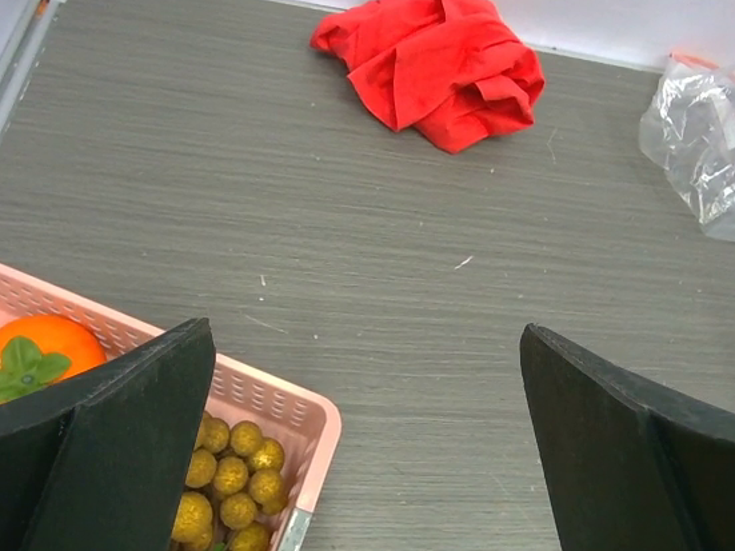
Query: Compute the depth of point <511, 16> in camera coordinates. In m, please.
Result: Approx. 0.66 meters
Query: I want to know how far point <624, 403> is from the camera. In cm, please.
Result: Approx. 9 centimeters
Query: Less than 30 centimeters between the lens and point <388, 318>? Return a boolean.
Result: False
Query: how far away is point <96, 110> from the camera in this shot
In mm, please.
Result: Approx. 496 millimeters
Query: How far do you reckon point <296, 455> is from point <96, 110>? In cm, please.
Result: Approx. 37 centimeters
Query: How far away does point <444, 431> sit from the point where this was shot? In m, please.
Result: Approx. 0.42 meters
